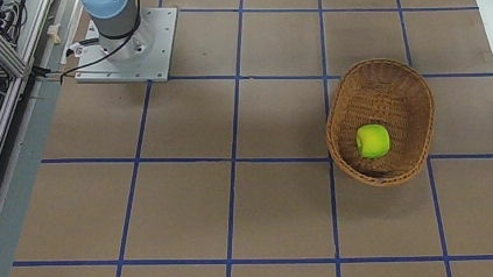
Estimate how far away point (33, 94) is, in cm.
207.8
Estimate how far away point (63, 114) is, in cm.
112.7
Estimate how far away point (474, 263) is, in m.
0.940
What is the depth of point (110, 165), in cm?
105.7
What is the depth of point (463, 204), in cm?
100.4
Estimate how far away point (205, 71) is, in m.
1.188
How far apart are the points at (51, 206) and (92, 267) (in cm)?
18.1
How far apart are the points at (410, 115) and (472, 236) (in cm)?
31.4
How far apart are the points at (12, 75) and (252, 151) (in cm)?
146.5
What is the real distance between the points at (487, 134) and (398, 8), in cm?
45.4
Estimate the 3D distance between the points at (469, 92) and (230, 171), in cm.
67.0
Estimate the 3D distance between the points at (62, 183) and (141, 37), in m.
0.421
